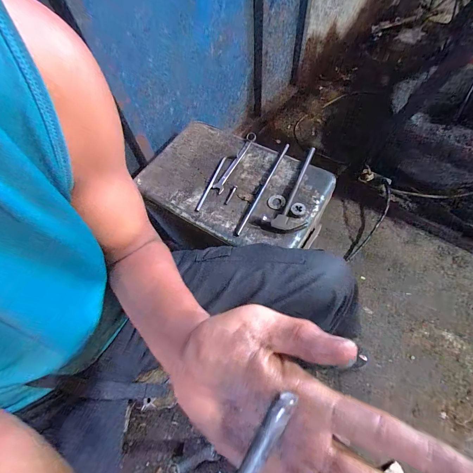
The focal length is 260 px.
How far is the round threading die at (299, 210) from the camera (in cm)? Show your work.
Edge pixels: (289, 209), (306, 209)
True span ~ 4.0 cm
Span in pixels = 306 - 289 = 17 px
Distance = focal length * true span / span in pixels = 260 * 4.0 / 17 = 61.2 cm
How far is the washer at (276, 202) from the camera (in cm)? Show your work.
Edge pixels: (266, 202), (285, 202)
True span ~ 4.8 cm
Span in pixels = 285 - 266 = 19 px
Distance = focal length * true span / span in pixels = 260 * 4.8 / 19 = 65.7 cm
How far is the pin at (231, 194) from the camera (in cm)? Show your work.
Edge pixels: (235, 185), (224, 204)
True span ~ 5.8 cm
Span in pixels = sqrt((235 - 224)**2 + (204 - 185)**2) = 22 px
Distance = focal length * true span / span in pixels = 260 * 5.8 / 22 = 68.5 cm
